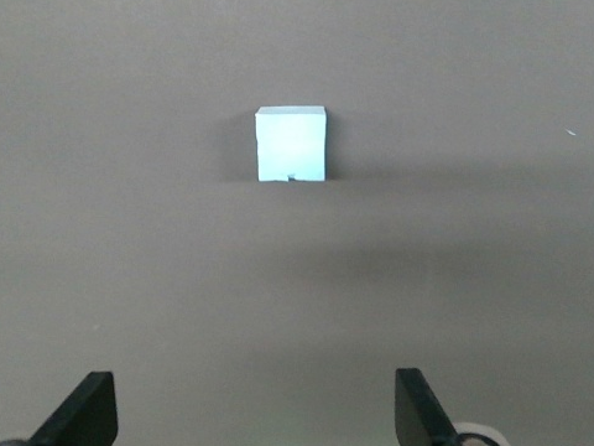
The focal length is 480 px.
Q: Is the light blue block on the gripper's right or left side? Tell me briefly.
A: Easy: right.
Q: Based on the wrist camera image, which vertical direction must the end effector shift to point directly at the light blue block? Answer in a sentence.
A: It has to go up to point at the light blue block.
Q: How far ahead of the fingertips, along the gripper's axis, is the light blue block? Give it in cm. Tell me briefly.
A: 25.7 centimeters more.
